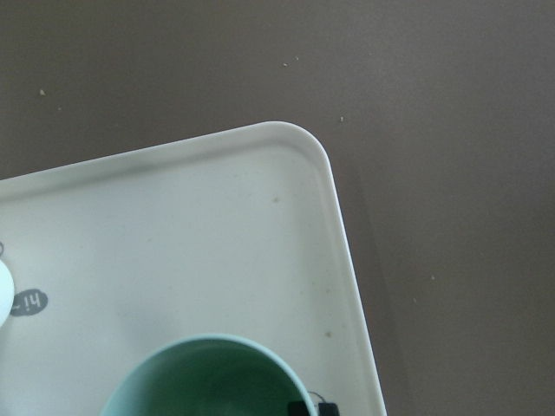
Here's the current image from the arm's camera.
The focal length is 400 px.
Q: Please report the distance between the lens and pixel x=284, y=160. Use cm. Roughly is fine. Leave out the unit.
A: 25
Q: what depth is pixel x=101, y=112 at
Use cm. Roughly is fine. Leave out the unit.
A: 27
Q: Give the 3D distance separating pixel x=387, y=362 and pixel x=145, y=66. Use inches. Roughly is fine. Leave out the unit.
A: 10
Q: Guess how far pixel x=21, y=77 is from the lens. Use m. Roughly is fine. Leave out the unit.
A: 0.29
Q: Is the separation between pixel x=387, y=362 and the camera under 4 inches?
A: Nope.
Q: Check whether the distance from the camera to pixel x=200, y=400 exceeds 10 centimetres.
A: Yep.
